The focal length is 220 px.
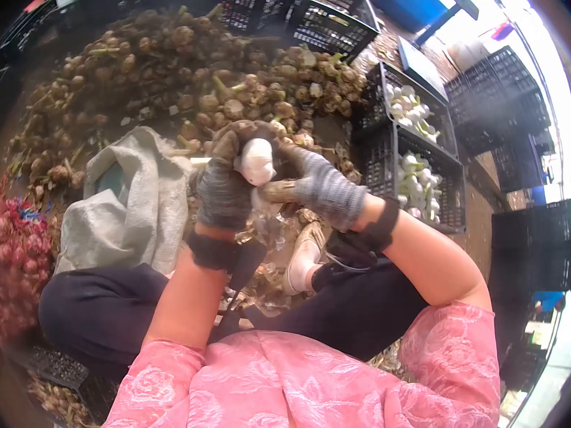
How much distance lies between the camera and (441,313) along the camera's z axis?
208 millimetres

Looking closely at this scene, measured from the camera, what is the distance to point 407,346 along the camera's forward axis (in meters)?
0.274

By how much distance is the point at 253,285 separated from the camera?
586 mm

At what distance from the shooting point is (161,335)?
0.217m

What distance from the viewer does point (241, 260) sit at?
0.883 ft

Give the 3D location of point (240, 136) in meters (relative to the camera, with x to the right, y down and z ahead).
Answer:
(-0.048, -0.084, 0.222)

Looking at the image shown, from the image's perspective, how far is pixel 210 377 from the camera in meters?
0.184

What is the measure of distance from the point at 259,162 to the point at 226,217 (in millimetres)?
72

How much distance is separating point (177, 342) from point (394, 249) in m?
0.290

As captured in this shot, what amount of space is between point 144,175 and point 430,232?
0.563 meters

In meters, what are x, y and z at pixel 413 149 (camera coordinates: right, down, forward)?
(0.456, -0.234, 0.662)

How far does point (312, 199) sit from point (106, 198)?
0.522 m

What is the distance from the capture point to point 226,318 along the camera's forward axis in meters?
0.393

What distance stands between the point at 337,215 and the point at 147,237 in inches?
16.87

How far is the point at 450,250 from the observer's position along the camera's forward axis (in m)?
0.207

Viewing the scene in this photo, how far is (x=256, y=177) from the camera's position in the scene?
9.37 inches

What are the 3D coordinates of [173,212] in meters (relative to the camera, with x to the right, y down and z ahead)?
(-0.263, -0.005, 0.473)
